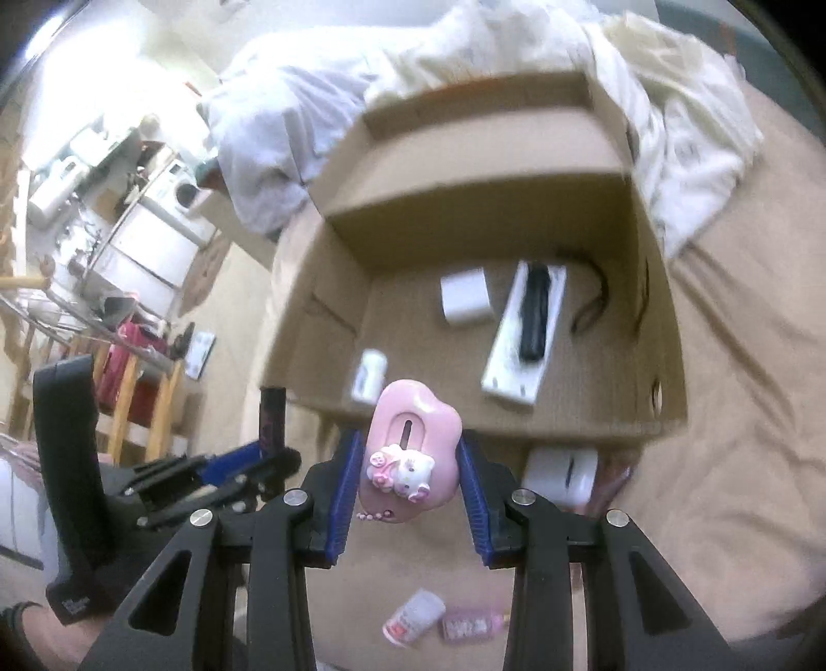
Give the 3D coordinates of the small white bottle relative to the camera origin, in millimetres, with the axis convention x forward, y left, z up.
(288, 37, -15)

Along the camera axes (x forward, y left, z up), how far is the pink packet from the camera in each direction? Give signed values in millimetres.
(165, -43, -194)

